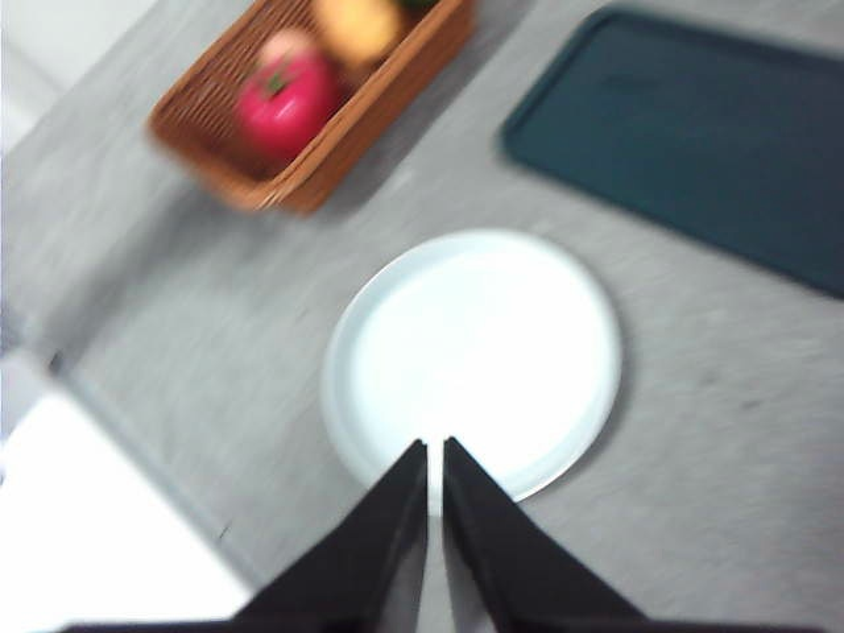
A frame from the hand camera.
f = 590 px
Q: If someone blew on the black tray at (707,131) from the side facing away from the middle of the photo, which way would it drift in the image, right or left?
A: left
Q: Which half of the photo should I crop off to keep the black tray at (707,131), right or left?
A: left
Q: Would you disagree or agree with calling it a mistake to say the tomato at (288,99) is right of the gripper from the camera's view?
A: agree
